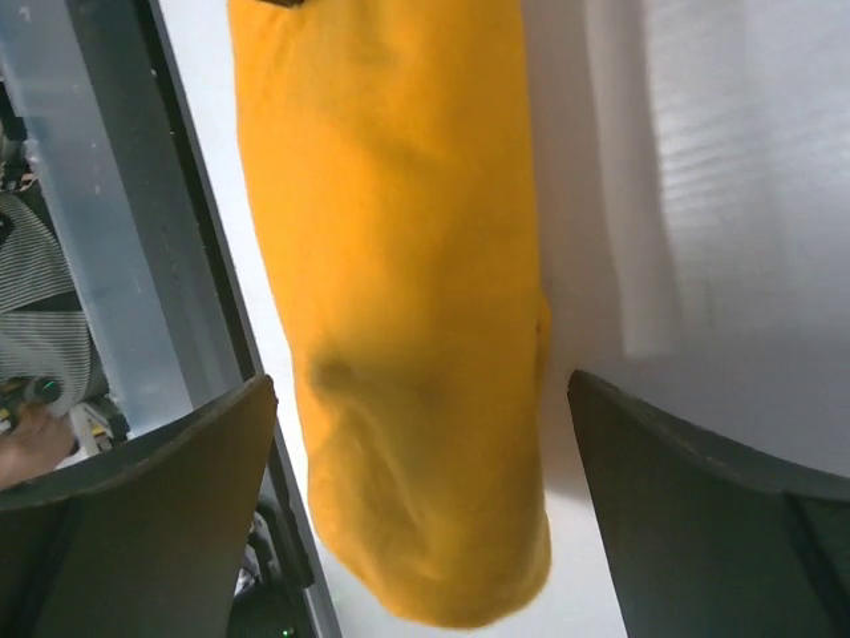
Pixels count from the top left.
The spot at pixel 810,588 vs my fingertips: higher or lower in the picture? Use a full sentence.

In the picture, the spot at pixel 810,588 appears lower than the fingertips.

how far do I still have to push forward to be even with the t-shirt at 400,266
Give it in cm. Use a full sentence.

Projected onto the approach axis, the distance from the fingertips to the t-shirt at 400,266 comes to 0.5 cm.

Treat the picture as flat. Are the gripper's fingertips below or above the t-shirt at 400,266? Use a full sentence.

In the picture, the gripper's fingertips are below the t-shirt at 400,266.

